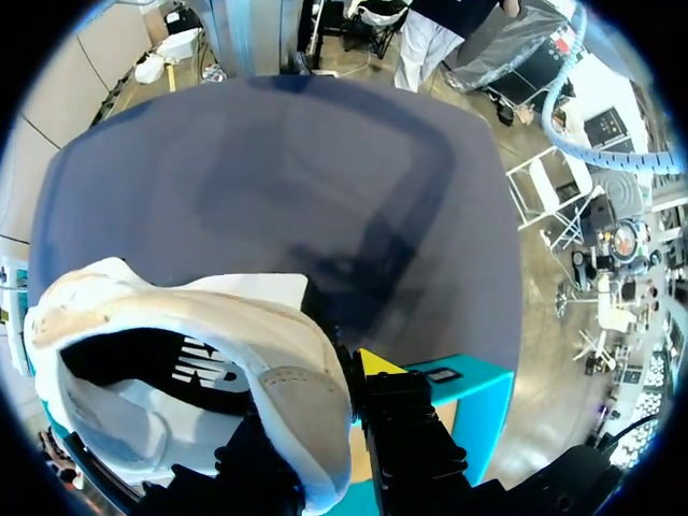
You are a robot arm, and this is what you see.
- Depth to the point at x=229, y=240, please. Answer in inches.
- approx. 13 inches
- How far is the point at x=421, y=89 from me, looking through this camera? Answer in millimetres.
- approx. 1464 millimetres
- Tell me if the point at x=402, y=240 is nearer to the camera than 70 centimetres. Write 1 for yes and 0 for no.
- 1
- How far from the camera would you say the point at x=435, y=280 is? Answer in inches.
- approx. 16 inches
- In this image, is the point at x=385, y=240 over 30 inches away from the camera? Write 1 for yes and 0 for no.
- 0
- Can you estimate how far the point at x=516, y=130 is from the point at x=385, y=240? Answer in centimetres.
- approx. 283 centimetres
